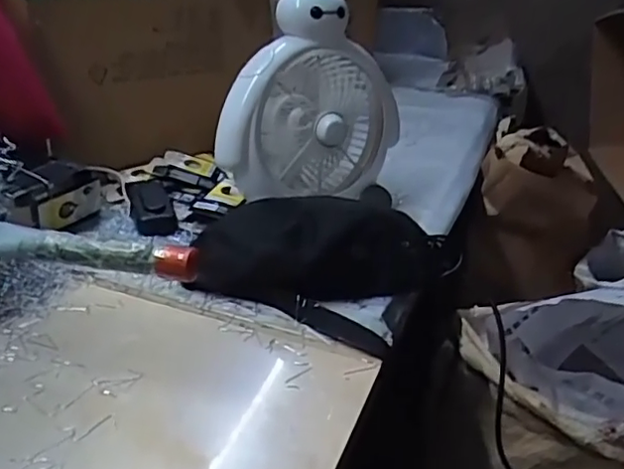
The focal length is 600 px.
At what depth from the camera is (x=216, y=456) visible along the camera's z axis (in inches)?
17.95

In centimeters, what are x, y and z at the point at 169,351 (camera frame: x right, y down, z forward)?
(-12.8, 10.5, 53.8)

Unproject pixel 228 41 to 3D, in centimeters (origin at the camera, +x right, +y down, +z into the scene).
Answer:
(-12.8, -29.7, 92.1)

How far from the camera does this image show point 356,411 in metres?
0.495

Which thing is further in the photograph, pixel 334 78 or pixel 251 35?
pixel 251 35

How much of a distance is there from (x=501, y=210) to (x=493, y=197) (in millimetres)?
26

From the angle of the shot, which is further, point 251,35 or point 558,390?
point 251,35

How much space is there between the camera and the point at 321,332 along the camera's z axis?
0.569 m

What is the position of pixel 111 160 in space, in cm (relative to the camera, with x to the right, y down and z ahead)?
(-31.9, -11.7, 95.2)

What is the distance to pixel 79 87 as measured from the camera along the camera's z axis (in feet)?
2.704

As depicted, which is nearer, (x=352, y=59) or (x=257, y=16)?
(x=352, y=59)

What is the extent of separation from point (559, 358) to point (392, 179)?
0.357 metres

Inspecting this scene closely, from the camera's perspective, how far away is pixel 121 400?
485 millimetres

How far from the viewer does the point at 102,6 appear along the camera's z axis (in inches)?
28.16

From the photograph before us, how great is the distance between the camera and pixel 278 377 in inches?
20.54

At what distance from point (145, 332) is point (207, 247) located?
0.103 m

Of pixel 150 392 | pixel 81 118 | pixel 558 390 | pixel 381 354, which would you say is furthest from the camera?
pixel 81 118

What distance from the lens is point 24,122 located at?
0.763 m

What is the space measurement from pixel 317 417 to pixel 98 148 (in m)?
0.614

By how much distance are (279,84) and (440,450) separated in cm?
50.4

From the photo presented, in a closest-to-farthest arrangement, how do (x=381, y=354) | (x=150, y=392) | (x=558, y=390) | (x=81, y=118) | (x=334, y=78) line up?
(x=150, y=392), (x=381, y=354), (x=558, y=390), (x=334, y=78), (x=81, y=118)

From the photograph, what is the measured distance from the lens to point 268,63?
692 mm

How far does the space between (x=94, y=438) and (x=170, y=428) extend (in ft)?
0.187
